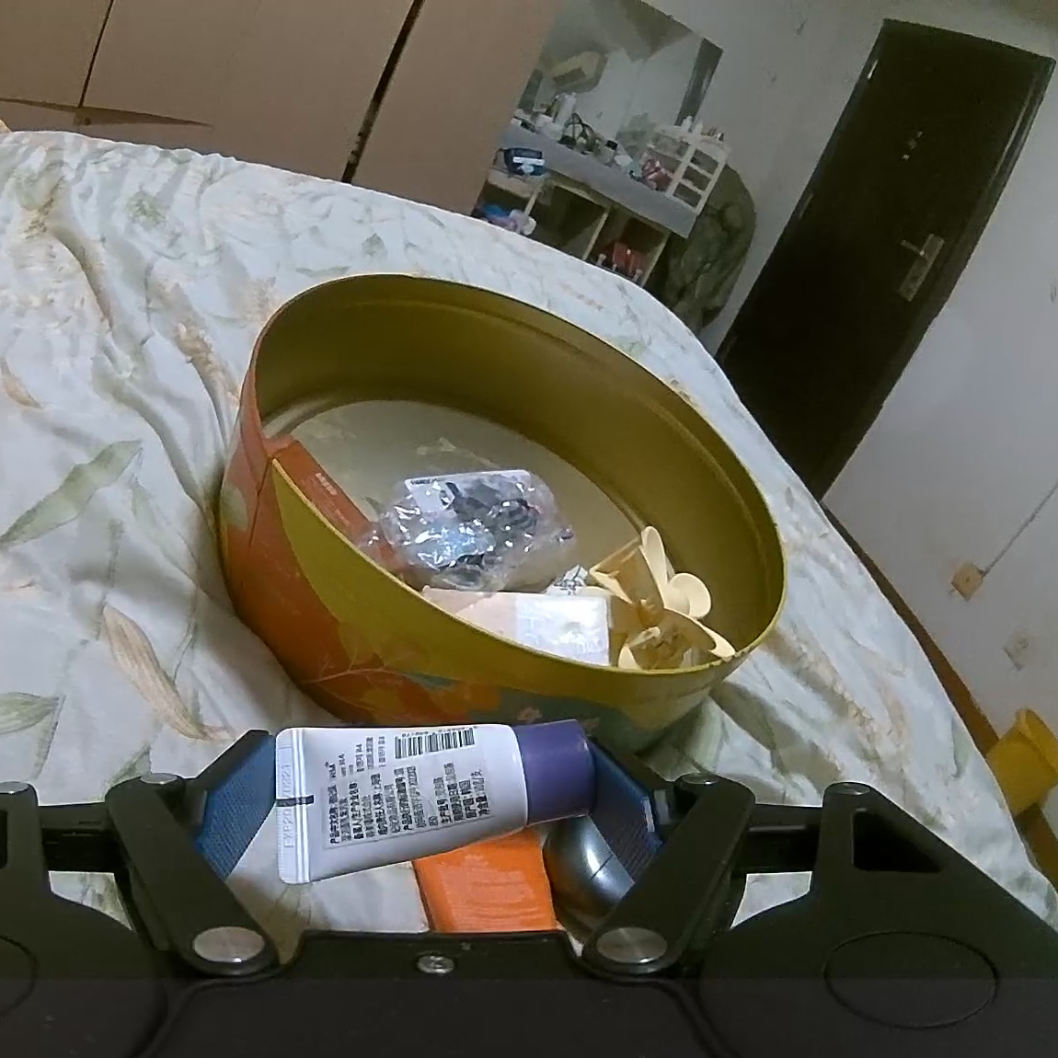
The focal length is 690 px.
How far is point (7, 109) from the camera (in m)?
1.342
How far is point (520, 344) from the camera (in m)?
0.407
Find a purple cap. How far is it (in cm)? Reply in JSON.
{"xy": [553, 749], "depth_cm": 14.1}
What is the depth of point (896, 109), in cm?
171.2
